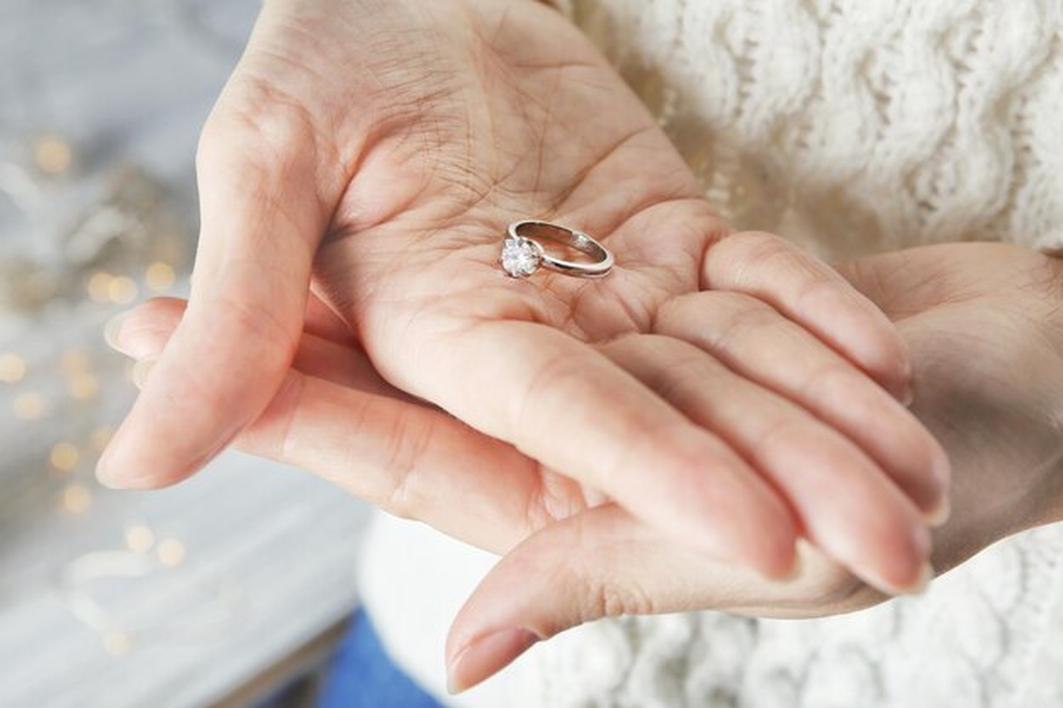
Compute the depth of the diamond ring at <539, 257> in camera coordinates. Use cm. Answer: roughly 31.2 cm
